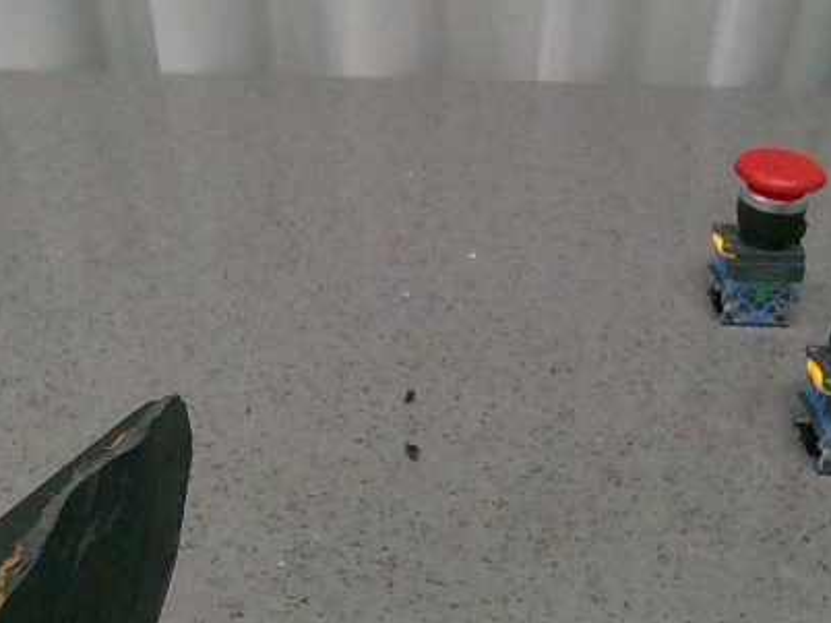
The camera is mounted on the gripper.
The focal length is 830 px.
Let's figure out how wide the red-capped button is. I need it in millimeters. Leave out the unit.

37

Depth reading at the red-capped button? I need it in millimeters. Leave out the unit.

351

